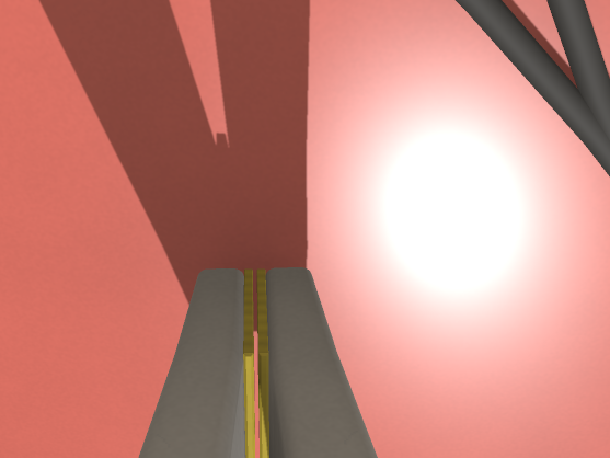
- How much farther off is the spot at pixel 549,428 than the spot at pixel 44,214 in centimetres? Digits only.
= 2.4
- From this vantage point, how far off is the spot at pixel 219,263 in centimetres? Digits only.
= 13.1
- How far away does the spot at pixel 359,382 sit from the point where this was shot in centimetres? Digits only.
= 14.6
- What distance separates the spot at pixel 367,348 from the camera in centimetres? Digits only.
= 14.1
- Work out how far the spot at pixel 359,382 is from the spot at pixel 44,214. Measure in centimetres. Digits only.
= 6.3
